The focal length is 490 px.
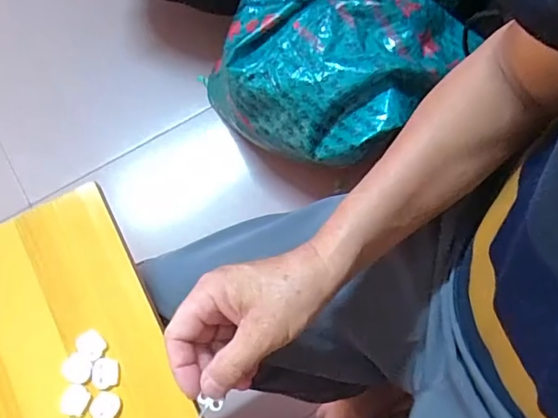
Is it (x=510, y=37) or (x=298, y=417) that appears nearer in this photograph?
(x=510, y=37)

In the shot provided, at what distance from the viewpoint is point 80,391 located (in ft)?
1.239

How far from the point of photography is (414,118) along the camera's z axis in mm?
383

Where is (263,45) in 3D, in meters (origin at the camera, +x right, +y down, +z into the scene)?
(-0.023, -0.249, 0.738)

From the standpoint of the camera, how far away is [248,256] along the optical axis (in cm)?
46.5

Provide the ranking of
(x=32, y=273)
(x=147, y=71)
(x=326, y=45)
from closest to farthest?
(x=32, y=273) < (x=326, y=45) < (x=147, y=71)

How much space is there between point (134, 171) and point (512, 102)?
2.610 ft

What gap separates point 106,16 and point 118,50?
66 millimetres

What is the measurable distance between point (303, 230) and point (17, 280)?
25.4 cm

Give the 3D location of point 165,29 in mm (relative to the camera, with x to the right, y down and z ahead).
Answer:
(-225, -354, 958)

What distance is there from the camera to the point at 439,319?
46.1 centimetres

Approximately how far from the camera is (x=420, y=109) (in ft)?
1.259

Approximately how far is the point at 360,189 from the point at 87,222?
0.758ft

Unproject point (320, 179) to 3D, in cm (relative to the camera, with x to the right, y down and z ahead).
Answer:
(8.5, -6.0, 98.8)

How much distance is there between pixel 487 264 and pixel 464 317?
0.086m

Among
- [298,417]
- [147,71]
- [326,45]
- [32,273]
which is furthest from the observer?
[147,71]

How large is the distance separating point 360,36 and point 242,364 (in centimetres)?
54.2

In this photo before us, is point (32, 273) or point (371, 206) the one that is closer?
point (371, 206)

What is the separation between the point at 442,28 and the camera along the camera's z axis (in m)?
0.769

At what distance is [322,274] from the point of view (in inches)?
13.16

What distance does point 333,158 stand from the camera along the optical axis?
73.3cm

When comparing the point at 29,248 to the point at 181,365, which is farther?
the point at 29,248

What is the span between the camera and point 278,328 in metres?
0.322
